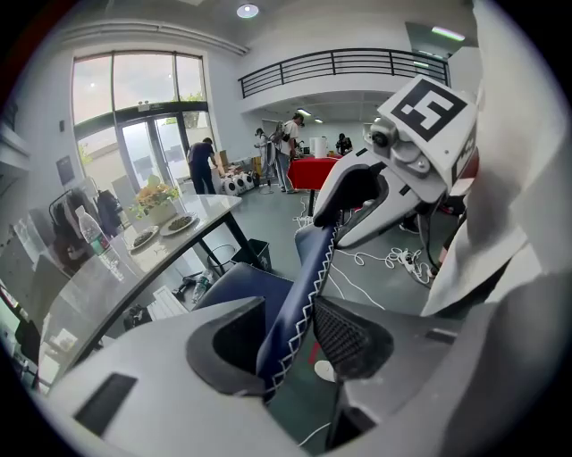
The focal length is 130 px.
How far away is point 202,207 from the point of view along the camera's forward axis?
547 mm

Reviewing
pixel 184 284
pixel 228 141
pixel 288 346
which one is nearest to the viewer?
pixel 288 346

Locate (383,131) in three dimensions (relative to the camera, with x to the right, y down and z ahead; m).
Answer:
(0.087, -0.089, 0.091)

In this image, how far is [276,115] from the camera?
5220 mm

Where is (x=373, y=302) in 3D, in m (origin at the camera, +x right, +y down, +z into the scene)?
(0.615, 0.528, 0.802)

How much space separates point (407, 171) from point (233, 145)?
5.03m

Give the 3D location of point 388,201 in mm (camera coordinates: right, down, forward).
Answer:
(95, -26, 108)

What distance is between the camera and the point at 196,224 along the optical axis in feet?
1.36

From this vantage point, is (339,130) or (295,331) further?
(339,130)

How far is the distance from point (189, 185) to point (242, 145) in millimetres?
2604

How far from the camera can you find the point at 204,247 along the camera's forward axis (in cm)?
102.4

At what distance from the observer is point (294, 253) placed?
1.32m

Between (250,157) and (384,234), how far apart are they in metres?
4.64

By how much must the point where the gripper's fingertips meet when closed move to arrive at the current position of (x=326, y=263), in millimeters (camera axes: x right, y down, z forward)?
(31, -19, 18)

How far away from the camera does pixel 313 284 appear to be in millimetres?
103

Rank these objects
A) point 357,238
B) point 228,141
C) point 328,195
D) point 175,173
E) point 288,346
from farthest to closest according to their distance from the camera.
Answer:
point 228,141
point 175,173
point 328,195
point 357,238
point 288,346

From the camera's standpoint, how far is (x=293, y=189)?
2760mm

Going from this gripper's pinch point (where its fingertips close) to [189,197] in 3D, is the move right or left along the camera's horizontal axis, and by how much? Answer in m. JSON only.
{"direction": "left", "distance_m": 0.649}

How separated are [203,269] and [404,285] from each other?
1850mm

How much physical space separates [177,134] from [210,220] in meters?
4.18

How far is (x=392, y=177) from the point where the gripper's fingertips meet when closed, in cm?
14.2

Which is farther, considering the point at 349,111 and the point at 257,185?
the point at 349,111

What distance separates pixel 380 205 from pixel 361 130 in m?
7.43

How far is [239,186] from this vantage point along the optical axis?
299.6 cm

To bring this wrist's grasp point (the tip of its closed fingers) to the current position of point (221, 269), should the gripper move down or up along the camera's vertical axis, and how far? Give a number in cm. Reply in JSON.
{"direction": "down", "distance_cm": 26.2}

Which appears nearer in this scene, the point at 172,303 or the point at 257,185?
the point at 172,303

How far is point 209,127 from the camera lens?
3.22 meters
